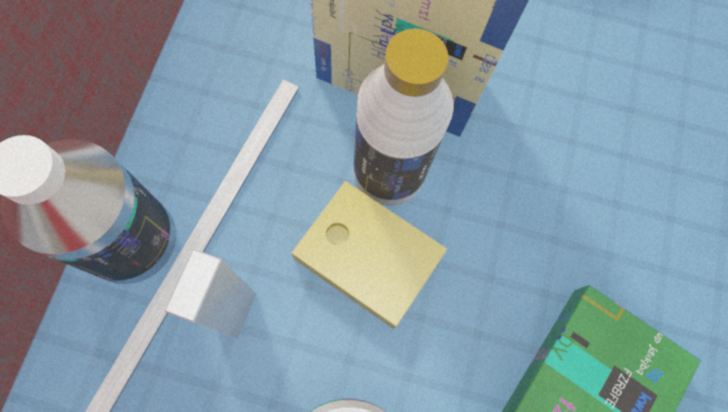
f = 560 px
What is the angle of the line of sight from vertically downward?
17°.
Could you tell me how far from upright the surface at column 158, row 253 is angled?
0°.
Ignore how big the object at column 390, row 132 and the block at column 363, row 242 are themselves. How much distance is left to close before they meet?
0.4 cm.
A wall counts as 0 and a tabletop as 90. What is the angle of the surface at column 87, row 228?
34°.
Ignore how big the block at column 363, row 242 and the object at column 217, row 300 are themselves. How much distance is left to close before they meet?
3.5 cm.
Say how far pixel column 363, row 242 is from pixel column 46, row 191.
19.2 cm.
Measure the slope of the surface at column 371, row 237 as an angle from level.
0°.
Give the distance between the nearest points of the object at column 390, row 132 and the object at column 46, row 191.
13.3 cm.
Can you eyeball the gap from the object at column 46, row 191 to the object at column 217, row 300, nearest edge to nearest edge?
5.2 cm.
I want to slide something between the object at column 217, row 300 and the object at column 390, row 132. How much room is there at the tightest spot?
10.4 cm.
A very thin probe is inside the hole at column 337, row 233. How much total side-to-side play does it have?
1.6 cm.
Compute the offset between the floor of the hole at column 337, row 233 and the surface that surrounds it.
0.9 cm.
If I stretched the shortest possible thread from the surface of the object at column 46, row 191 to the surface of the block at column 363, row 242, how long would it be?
8.5 cm.
